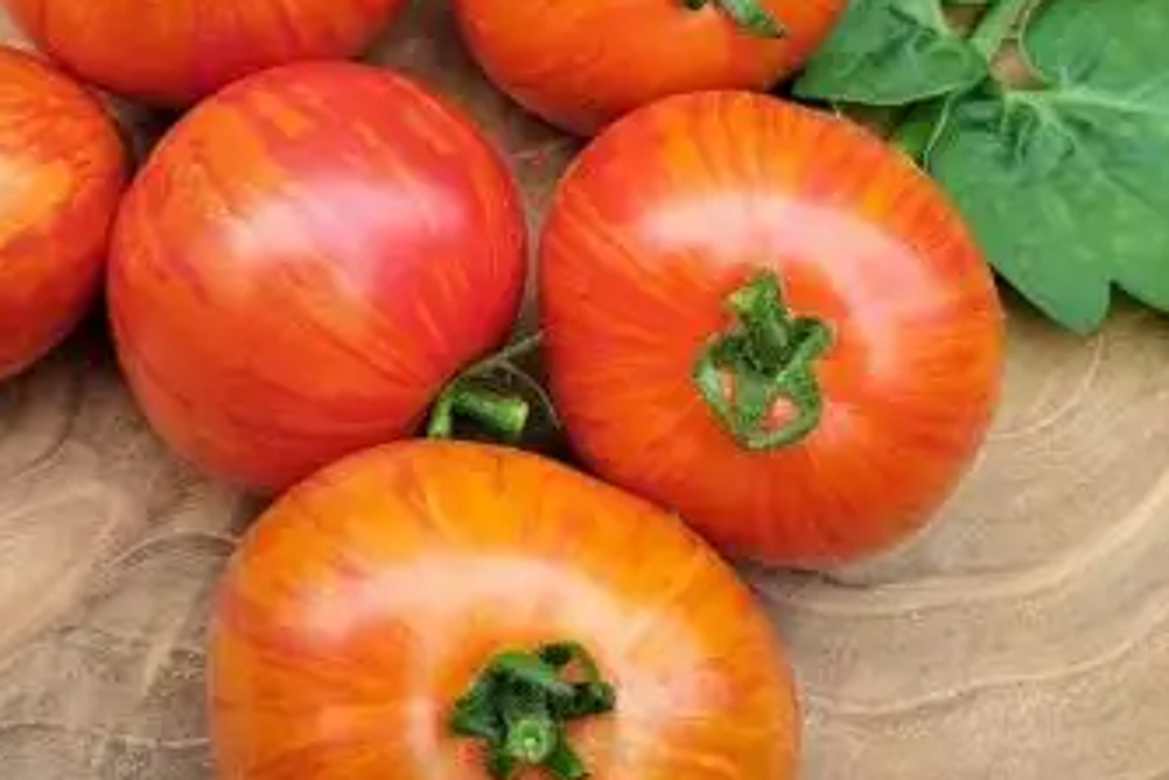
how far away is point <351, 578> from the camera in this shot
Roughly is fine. about 38 centimetres
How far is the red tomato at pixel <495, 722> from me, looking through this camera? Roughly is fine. about 37 centimetres
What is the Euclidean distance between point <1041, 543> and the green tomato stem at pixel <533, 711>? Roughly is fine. about 8 centimetres
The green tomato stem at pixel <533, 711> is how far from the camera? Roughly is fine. about 37 centimetres
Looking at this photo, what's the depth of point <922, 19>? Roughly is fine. about 45 centimetres
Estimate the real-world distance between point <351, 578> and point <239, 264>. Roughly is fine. about 4 centimetres
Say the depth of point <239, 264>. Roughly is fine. about 40 centimetres
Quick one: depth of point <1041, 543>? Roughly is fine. about 43 centimetres
